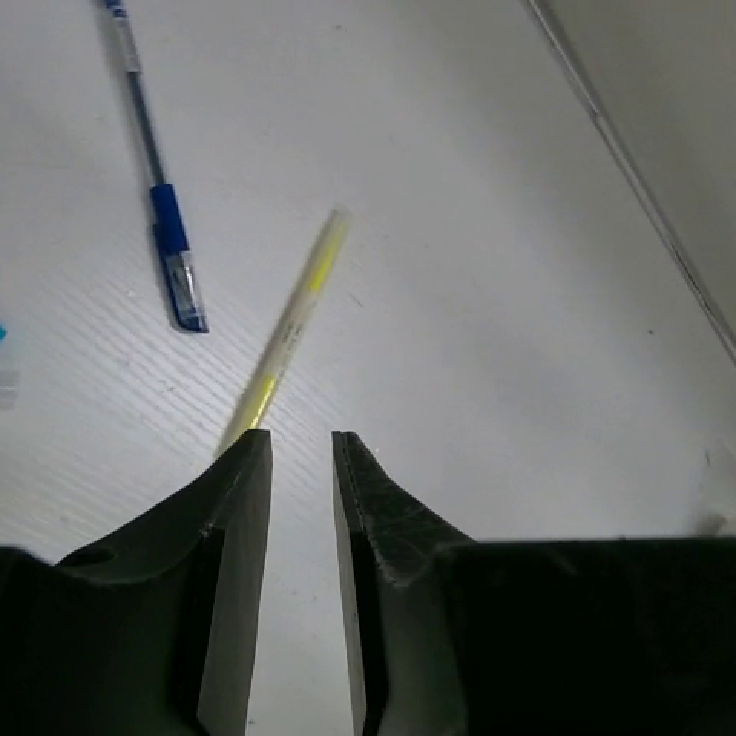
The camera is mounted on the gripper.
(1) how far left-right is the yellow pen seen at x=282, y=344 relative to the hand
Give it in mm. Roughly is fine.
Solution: About 14 mm to the left.
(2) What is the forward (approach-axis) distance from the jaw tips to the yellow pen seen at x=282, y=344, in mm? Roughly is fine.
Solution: Around 117 mm to go.
